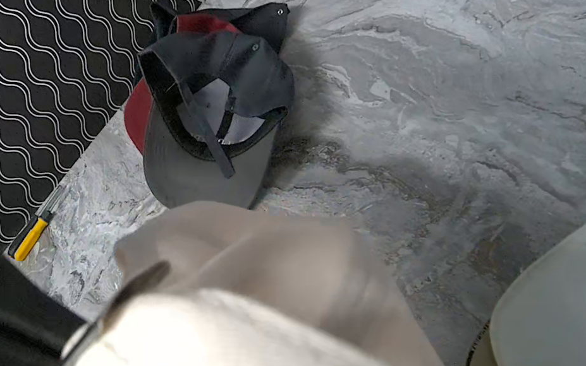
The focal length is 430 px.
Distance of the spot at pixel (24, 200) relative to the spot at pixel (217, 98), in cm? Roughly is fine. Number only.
45
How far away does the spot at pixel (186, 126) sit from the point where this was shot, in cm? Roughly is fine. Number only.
53
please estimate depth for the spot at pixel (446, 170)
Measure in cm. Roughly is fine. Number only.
47
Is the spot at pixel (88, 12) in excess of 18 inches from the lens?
yes
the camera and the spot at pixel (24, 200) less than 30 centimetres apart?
no
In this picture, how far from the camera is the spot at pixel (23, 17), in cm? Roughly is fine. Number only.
64
